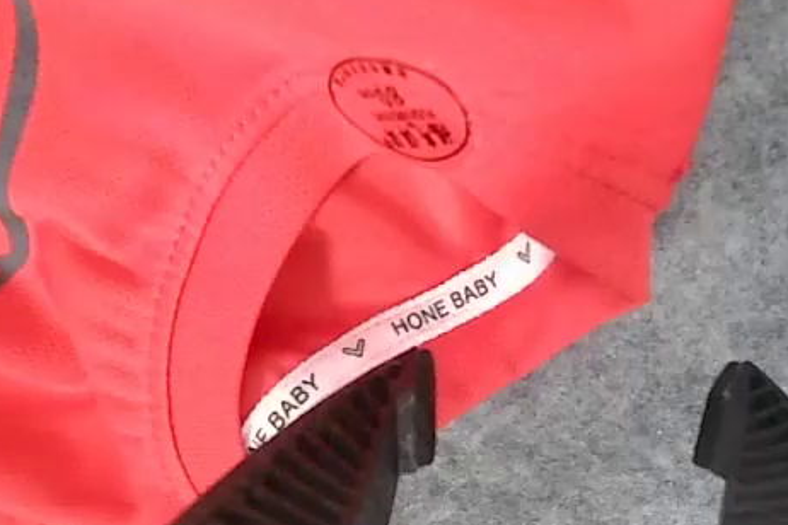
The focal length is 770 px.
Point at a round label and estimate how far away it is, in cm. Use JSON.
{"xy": [389, 98], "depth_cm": 14.2}
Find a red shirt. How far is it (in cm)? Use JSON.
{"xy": [181, 29], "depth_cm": 14.1}
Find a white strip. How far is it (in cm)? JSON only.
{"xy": [515, 266], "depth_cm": 16.0}
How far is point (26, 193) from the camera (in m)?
0.157
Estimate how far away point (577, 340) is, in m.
0.171
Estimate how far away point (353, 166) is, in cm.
15.0
